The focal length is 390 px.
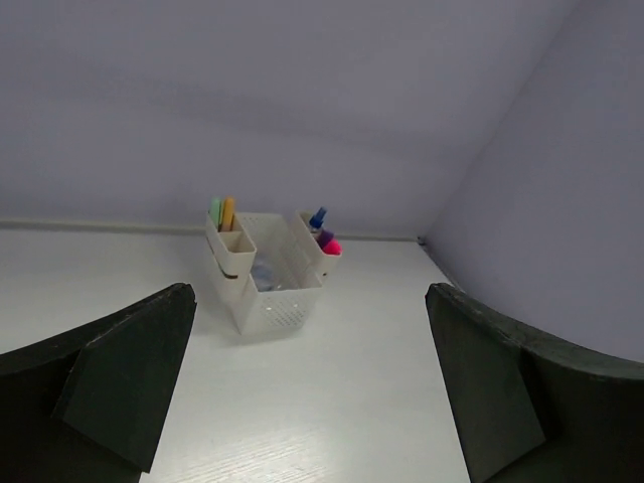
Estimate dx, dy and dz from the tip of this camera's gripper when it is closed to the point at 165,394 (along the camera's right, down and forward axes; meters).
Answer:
(-0.045, 0.031, -0.024)

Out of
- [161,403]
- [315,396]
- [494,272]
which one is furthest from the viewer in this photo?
[494,272]

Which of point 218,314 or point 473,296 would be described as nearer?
point 218,314

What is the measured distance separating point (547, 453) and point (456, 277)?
1059mm

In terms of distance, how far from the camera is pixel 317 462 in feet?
1.69

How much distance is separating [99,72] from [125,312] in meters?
0.58

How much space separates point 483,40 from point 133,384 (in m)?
0.90

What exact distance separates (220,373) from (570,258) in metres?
0.73

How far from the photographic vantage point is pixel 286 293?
1.984 feet

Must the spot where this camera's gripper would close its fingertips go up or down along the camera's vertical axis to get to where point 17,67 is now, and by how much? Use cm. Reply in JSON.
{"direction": "up", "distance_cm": 25.1}

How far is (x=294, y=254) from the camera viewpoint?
713mm

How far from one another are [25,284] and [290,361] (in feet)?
1.30

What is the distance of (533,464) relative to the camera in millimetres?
78

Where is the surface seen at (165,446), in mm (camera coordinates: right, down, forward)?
(-188, 235, 460)

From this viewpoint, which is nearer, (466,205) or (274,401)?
(274,401)

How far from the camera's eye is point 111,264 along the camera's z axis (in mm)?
638

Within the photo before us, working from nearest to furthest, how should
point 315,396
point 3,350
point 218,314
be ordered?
1. point 3,350
2. point 315,396
3. point 218,314

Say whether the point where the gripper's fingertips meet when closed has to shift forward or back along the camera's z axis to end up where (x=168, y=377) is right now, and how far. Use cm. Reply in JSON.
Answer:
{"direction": "back", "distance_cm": 2.2}

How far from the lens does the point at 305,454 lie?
51.8cm

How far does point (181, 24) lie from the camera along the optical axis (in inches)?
21.79

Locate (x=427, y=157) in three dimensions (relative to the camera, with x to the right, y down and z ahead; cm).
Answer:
(24.7, -21.7, 95.0)

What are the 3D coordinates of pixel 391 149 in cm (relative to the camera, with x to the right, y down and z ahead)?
(15.1, -22.0, 88.6)

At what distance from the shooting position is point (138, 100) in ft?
1.97

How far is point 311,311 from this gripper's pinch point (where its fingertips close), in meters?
0.59

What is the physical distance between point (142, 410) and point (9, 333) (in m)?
0.52

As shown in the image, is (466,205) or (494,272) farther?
(466,205)

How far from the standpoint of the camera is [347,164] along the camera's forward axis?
0.86m
